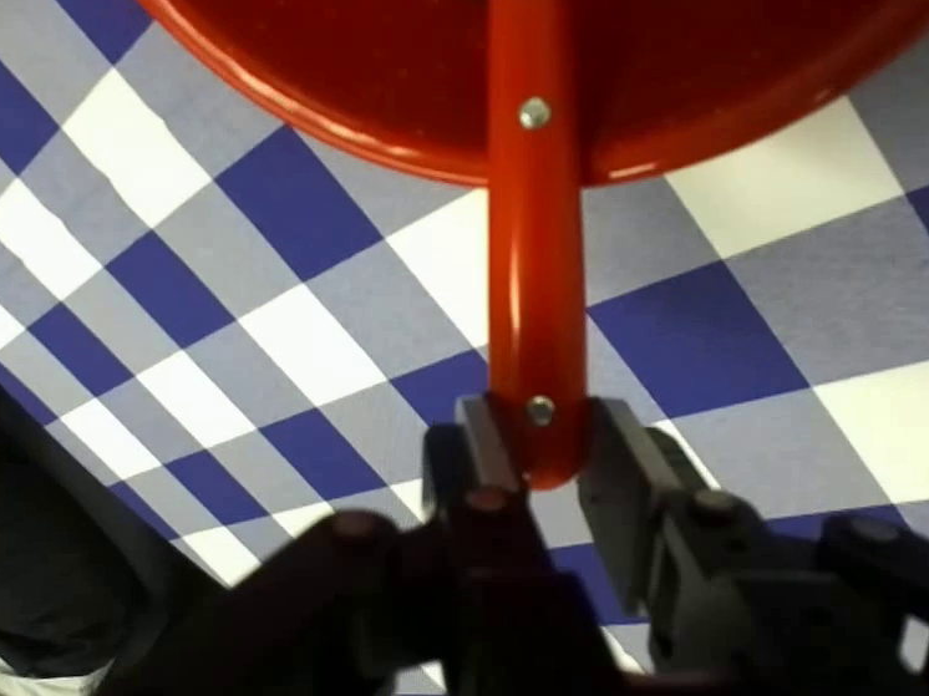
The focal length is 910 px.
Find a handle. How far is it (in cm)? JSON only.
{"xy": [536, 156], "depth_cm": 15.4}
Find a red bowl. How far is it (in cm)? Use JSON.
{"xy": [729, 35], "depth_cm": 15.4}
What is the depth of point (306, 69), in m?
0.176
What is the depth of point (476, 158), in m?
0.170
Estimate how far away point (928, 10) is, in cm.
13.0
